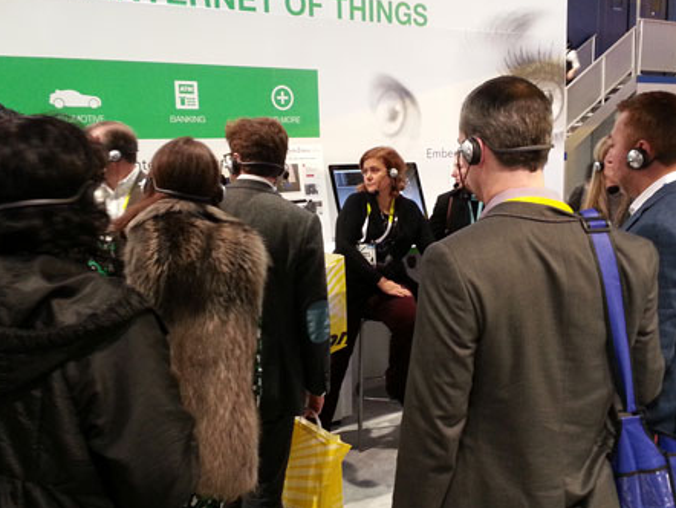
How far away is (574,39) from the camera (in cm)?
1178

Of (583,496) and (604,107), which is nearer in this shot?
(583,496)

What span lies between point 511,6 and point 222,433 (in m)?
4.90

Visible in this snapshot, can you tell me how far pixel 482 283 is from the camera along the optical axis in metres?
1.31

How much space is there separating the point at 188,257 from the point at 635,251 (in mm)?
1084

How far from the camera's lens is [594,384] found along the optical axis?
1.42m

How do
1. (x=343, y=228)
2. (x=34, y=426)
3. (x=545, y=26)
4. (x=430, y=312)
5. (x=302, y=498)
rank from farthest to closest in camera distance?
1. (x=545, y=26)
2. (x=343, y=228)
3. (x=302, y=498)
4. (x=430, y=312)
5. (x=34, y=426)

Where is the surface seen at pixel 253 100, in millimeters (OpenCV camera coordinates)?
(-587, -1066, 4659)

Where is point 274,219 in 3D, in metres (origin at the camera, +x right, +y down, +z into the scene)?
(-0.21, -0.12, 2.29)

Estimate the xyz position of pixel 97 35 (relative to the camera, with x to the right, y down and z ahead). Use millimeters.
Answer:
(-1466, -1329, 4112)

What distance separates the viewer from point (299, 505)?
243 centimetres

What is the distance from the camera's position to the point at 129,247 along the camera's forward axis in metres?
1.82

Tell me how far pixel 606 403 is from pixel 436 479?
0.41 metres

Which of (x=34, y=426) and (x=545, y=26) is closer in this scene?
(x=34, y=426)

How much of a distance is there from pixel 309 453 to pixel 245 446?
24.1 inches

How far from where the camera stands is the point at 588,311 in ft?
4.51

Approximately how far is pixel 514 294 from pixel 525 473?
367mm

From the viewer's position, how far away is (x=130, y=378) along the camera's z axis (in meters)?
1.15

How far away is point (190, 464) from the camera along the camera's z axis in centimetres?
126

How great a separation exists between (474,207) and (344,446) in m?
2.87

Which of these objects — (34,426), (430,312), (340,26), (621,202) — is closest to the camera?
(34,426)

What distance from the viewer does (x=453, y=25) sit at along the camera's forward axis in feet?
17.7
